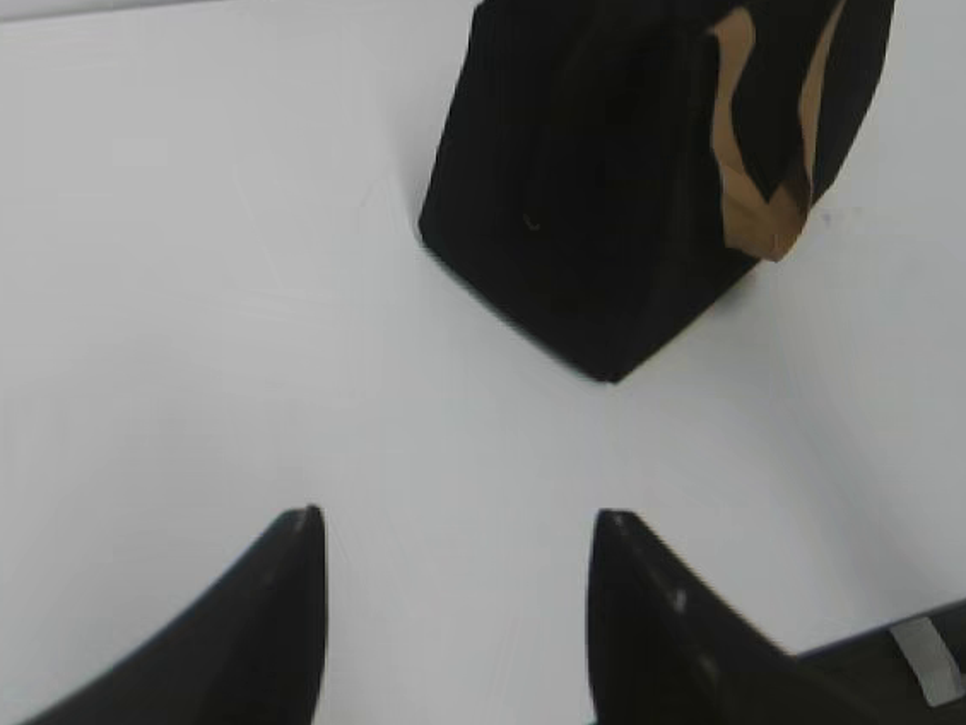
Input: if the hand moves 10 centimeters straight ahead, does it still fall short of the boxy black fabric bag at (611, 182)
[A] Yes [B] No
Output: [A] Yes
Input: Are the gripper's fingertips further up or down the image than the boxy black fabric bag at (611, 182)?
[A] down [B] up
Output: [A] down
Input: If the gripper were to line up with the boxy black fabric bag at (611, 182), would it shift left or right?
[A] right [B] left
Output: [A] right
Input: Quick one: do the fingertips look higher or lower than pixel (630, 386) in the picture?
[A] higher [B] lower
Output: [B] lower
